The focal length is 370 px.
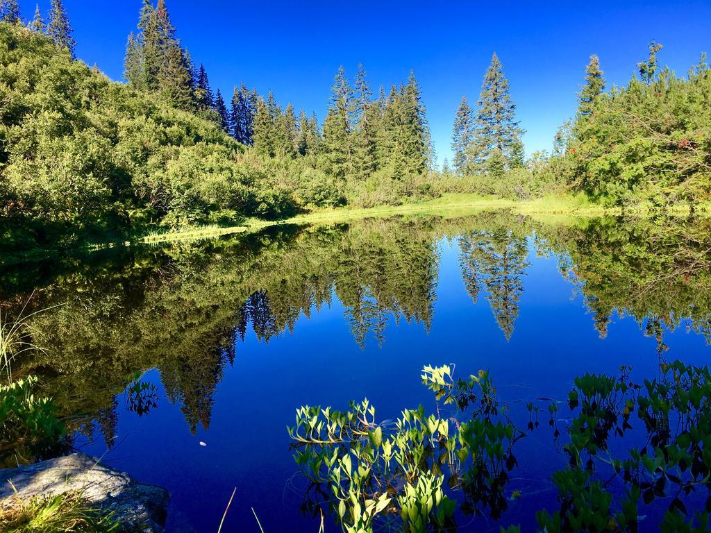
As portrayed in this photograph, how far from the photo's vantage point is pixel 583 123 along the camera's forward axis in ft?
103

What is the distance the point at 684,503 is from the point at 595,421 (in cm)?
92

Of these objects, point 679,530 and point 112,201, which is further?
point 112,201

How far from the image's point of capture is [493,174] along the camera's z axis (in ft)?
227

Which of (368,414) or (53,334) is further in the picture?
(53,334)

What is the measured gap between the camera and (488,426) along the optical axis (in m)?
4.14

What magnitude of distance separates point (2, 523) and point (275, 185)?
53440 millimetres

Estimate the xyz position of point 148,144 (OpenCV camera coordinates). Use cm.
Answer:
(-2682, -1586, 4744)

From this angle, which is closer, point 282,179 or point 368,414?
point 368,414

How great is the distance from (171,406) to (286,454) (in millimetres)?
2811

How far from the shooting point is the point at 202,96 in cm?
7844

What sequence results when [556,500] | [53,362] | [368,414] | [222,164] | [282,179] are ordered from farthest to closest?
[282,179]
[222,164]
[53,362]
[368,414]
[556,500]

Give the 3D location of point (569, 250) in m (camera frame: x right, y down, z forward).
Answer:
(9.56, -0.70, 16.42)

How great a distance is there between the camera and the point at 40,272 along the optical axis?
1922 cm

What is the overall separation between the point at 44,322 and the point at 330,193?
5003cm

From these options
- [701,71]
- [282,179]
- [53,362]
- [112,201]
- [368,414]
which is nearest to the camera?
[368,414]

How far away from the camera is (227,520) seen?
12.1ft

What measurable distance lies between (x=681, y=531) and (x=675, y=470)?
4.74ft

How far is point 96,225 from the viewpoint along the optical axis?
30.3 meters

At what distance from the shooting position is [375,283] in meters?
13.5

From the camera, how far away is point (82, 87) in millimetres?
52656

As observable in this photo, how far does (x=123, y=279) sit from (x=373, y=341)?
13.8m

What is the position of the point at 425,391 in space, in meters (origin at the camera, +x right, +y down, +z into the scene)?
(1.14, 2.03, 5.97)
